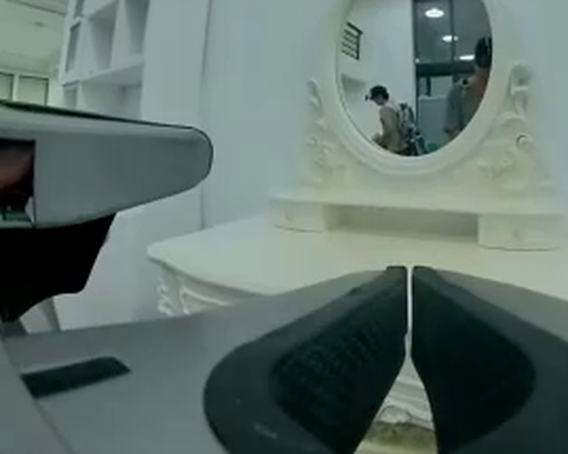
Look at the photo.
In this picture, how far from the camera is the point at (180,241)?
82 cm
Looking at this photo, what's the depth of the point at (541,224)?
50 cm
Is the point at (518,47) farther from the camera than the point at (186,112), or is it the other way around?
The point at (186,112)
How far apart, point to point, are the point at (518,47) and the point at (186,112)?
112 cm
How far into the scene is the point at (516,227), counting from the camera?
53 cm
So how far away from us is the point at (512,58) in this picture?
52 cm
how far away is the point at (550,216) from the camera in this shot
49 cm
